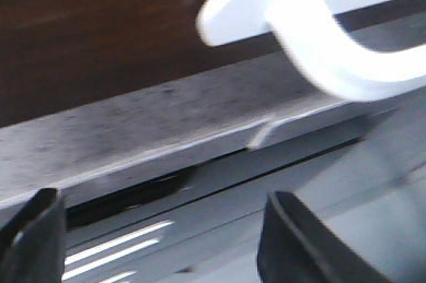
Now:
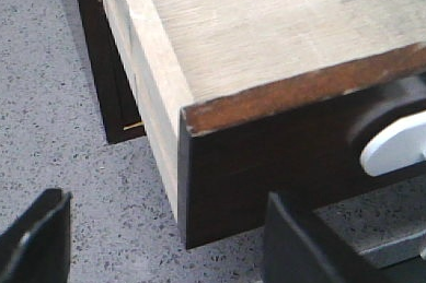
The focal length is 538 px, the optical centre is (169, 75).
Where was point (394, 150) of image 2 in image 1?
[239, 13]
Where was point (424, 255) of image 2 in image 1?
[253, 145]
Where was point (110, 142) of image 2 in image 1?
out of view
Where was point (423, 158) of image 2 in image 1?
[270, 29]
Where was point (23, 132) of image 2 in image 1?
out of view
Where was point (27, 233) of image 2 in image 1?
on the gripper
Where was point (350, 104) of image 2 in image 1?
out of view
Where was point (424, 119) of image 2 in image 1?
out of view
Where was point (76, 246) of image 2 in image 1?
out of view
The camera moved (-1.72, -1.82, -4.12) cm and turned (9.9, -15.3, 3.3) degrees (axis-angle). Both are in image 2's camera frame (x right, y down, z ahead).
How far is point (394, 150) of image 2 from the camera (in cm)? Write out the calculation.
Same point in image 1: (239, 13)
Lens distortion: small
Without the rotation = (239, 13) rotated by (-9.9, 15.3, -3.3) degrees = (392, 97)
Parallax in y = 97 - 150 = -53 px
Pixels from centre = 97 - 75 = 22 px
Depth = (focal length × move down - pixels from centre × move ahead) / parallax = (538 × (-1.82) - 22 × (-4.12)) / (-53) = (-979.16 - (-90.64)) / (-53) = -888.52 / (-53) = 16.8 cm
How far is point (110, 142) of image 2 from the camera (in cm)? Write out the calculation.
Same point in image 1: out of view, so can't triangulate
Depth by eye ≈ 35.2 cm
